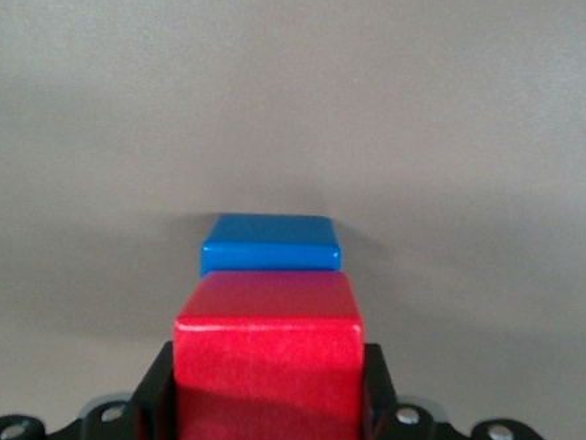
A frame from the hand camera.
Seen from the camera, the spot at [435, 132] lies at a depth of 21.9 centimetres.
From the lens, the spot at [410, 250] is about 23.1 centimetres away.
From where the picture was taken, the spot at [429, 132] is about 21.9 centimetres away.
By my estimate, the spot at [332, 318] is 13.7 centimetres from the camera.
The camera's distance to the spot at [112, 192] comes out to 22.4 centimetres.
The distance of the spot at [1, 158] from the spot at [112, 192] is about 4.9 centimetres.
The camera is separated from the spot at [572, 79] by 21.4 centimetres.
